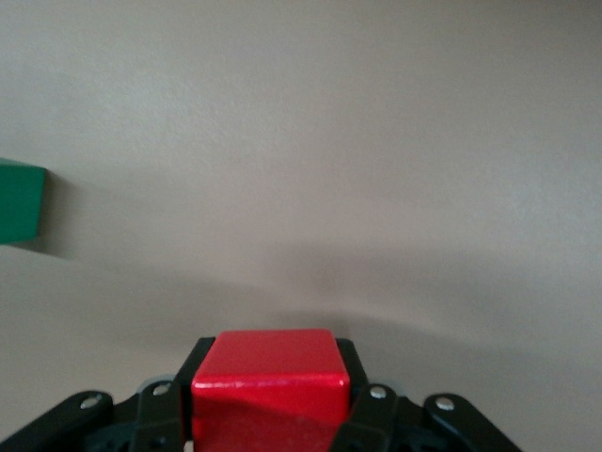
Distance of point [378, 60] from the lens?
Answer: 22.5 cm.
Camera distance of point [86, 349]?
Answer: 24.9 cm.
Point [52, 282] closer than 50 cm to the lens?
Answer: Yes.
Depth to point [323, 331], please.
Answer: 15.8 cm.
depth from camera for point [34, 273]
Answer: 24.4 cm.
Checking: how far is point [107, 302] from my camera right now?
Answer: 24.5 cm.
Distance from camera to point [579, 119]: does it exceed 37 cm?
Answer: No.
